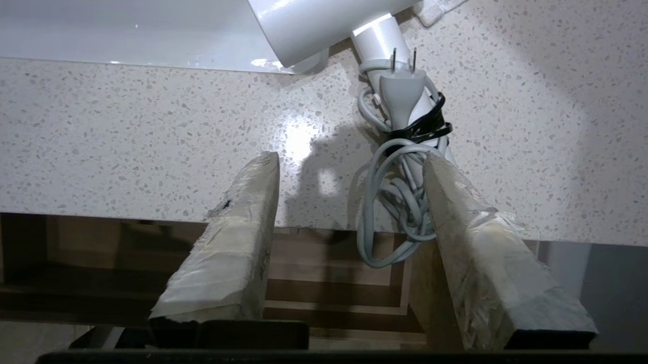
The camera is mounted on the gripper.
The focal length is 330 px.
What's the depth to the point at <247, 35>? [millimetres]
approx. 291 mm
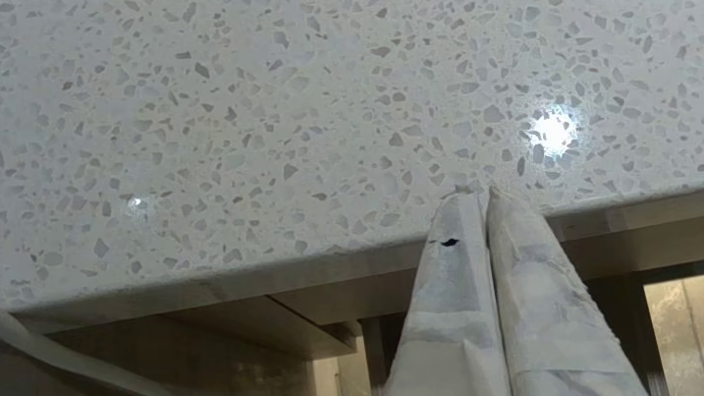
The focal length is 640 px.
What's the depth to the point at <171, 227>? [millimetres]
approx. 174 mm
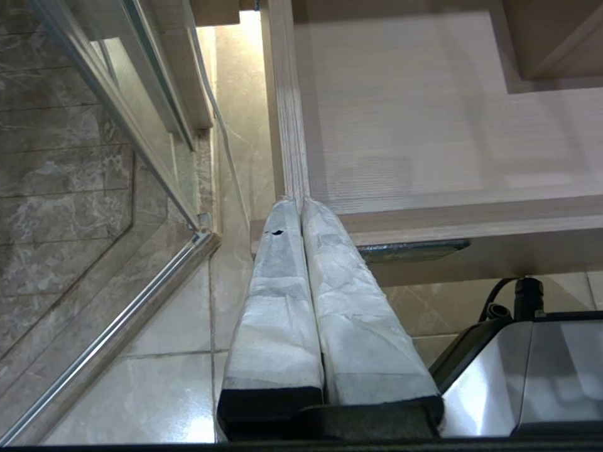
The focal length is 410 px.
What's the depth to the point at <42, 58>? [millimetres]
approx. 628 mm
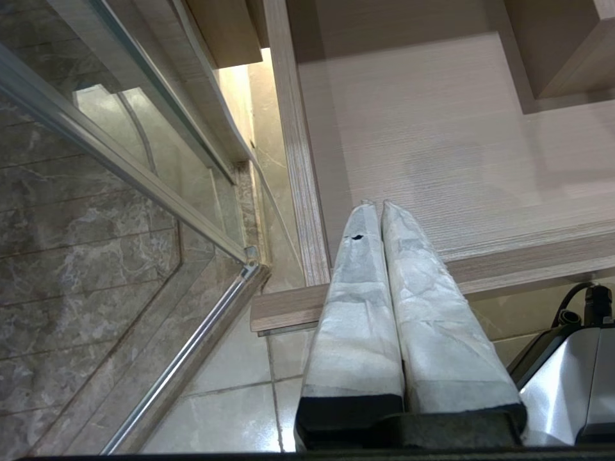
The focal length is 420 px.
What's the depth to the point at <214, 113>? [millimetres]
approx. 513 mm
